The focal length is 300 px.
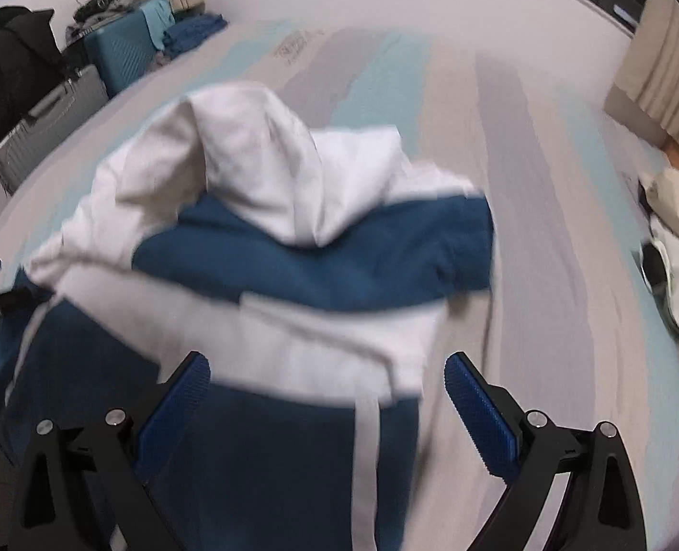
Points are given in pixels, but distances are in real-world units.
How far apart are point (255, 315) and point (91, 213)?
0.892ft

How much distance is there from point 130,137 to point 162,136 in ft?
1.190

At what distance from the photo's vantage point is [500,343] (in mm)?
258

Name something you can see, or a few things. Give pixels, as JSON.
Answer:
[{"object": "grey suitcase", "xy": [49, 120]}, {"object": "teal suitcase", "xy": [123, 59]}]

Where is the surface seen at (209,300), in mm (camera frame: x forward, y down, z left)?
(244, 22, 117)

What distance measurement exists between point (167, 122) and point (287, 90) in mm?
397

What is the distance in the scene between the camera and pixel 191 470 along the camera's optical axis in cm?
16.6

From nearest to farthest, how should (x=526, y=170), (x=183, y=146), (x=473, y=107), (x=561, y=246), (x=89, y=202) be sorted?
1. (x=183, y=146)
2. (x=89, y=202)
3. (x=561, y=246)
4. (x=526, y=170)
5. (x=473, y=107)

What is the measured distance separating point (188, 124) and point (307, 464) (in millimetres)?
304

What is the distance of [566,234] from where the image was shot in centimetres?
36.6

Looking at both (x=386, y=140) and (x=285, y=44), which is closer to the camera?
(x=386, y=140)

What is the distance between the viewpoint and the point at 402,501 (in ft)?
0.543

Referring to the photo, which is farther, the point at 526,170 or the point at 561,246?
the point at 526,170

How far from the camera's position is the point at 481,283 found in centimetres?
22.9

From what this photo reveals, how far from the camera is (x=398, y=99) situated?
53.0cm

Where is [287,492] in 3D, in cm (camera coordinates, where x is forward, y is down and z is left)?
(16.7, 15.8, 3.6)

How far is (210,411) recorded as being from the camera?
195mm

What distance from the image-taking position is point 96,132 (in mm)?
454
